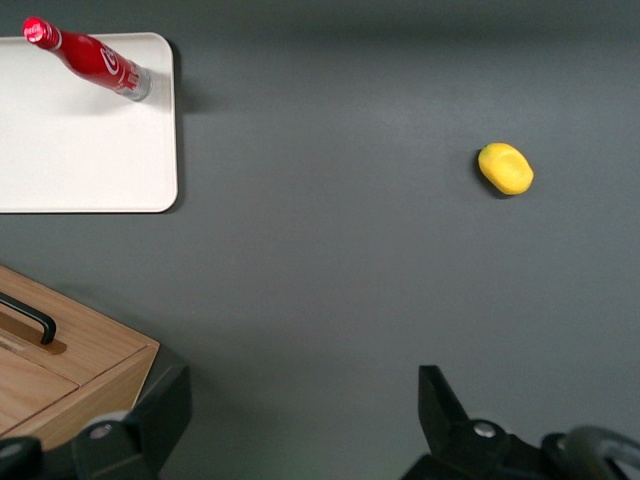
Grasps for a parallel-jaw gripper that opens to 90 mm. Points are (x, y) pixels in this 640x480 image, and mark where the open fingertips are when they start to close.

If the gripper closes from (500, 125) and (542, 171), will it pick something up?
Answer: No

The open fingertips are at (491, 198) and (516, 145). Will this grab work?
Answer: Yes

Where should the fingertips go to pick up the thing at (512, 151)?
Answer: [[480, 189], [520, 148]]

